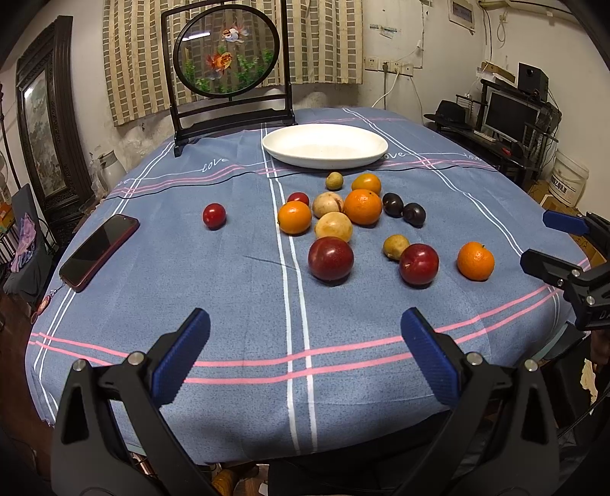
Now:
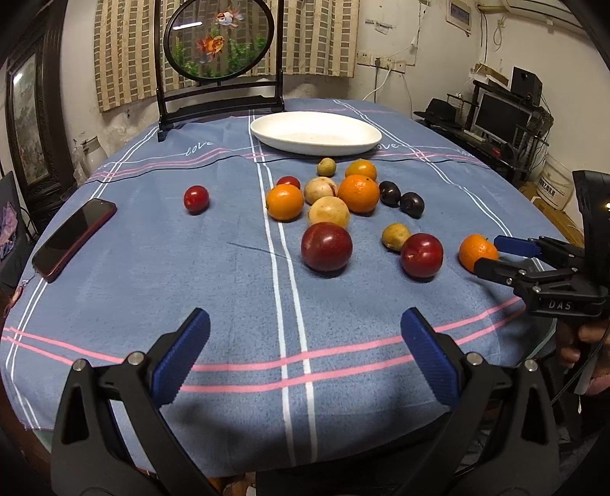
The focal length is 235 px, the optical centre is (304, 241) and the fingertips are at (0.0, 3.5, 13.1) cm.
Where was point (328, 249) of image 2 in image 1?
[330, 261]
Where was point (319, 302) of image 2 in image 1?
[322, 308]
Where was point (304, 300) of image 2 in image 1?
[309, 306]
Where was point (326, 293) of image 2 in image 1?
[329, 300]
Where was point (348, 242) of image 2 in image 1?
[349, 255]
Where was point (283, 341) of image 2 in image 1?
[290, 341]
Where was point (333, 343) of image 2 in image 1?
[331, 342]
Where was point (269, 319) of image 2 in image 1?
[279, 323]
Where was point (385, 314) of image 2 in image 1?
[380, 318]
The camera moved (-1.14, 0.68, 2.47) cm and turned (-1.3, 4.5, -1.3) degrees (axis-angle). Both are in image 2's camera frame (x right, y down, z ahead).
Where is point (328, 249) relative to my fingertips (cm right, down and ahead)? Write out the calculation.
Same point in image 1: (330, 261)
Lens distortion: small
With the camera's turn undone = (330, 261) rotated by (1.3, -4.5, 1.3) degrees = (311, 256)
Shift in x = 311 - 328 = -17 px
Pixels from centre = 311 - 304 = 7 px
Depth = (focal length * move right - pixels from centre * move ahead) / shift = (235 * (-1.14) - 7 * 2.47) / (-17) = (-267.9 - 17.29) / (-17) = -285.19 / (-17) = 16.8 cm
Right of the camera = (x - centre x) * depth / focal length = (328 - 304) * 16.8 / 235 = 1.7 cm
Down from the camera = (y - centre y) * depth / focal length = (249 - 241) * 16.8 / 235 = 0.6 cm
From the fingertips = (right, down, depth) - fingertips = (1.7, 0.6, 16.8) - (0.0, 3.5, 13.1) = (1.7, -2.9, 3.7) cm
Would the fingertips close on that exact spot? no
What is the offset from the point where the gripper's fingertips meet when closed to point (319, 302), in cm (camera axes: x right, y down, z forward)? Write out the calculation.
Same point in image 1: (322, 308)
Lens distortion: small
With the camera's turn undone = (322, 308) rotated by (1.3, -4.5, 1.3) degrees = (302, 302)
Shift in x = 302 - 319 = -17 px
Pixels from centre = 302 - 304 = -2 px
Depth = (focal length * move right - pixels from centre * move ahead) / shift = (235 * (-1.14) - (-2) * 2.47) / (-17) = (-267.9 - (-4.94)) / (-17) = -262.96 / (-17) = 15.5 cm
Right of the camera = (x - centre x) * depth / focal length = (319 - 304) * 15.5 / 235 = 1.0 cm
Down from the camera = (y - centre y) * depth / focal length = (302 - 241) * 15.5 / 235 = 4.0 cm
From the fingertips = (right, down, depth) - fingertips = (1.0, 4.0, 15.5) - (0.0, 3.5, 13.1) = (1.0, 0.5, 2.4) cm
Would the fingertips close on that exact spot? no
